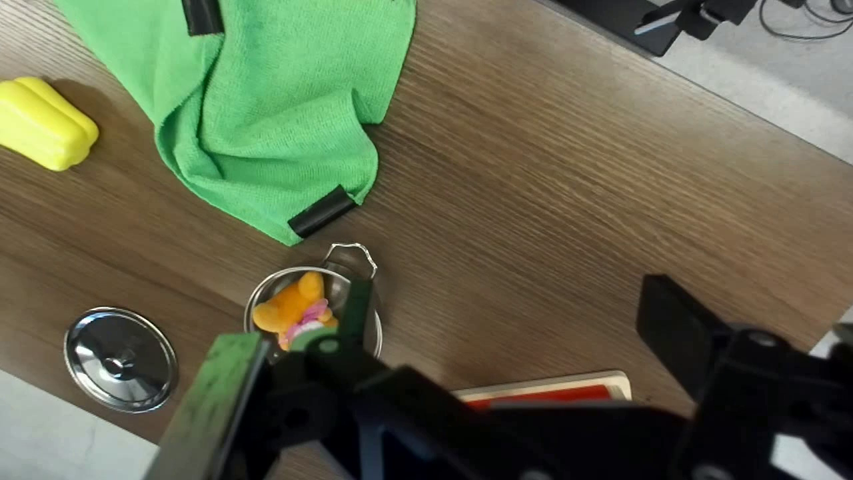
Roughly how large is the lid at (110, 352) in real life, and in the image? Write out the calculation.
True span ≈ 9.8 cm
Endpoints: (72, 324), (169, 394)
Span in the image = √((169 - 72)² + (394 - 324)²) = 120 px
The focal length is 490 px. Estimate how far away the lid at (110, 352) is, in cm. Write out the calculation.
Depth = focal length · true span / span in the image = 490 · 9.8 / 120 = 40.0 cm
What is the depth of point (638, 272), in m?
0.339
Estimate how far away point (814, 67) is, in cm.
88.9
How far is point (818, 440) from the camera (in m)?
0.114
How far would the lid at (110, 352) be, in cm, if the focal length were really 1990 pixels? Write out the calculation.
Depth = focal length · true span / span in the image = 1990 · 9.8 / 120 = 162.5 cm
